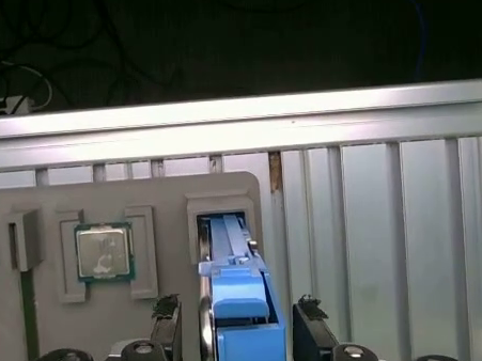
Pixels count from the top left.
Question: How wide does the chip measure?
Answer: Approximately 3.6cm

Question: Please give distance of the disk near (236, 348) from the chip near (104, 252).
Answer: Approximately 15.6cm

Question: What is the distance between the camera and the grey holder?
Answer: Approximately 27.8cm

